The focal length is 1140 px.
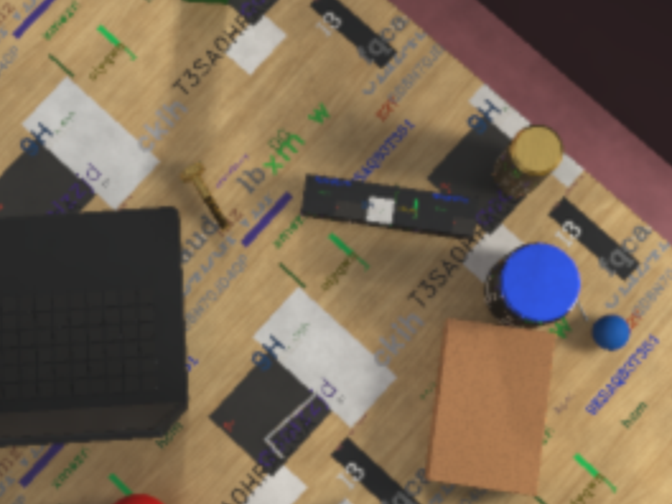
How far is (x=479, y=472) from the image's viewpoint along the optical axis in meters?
1.19

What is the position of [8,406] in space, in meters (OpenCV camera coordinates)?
(-0.359, 0.169, 1.234)

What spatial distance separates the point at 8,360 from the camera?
123.9 centimetres

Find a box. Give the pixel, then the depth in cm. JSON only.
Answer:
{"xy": [490, 406], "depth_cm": 119.8}

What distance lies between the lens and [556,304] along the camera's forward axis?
1.14 m

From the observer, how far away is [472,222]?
1233mm

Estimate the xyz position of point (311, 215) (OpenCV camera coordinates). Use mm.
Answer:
(-27, -40, 1248)

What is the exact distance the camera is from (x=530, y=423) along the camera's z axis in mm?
1196

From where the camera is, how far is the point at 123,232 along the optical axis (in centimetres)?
125.7

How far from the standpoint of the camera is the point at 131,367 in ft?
4.06

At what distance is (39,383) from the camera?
123.6 cm
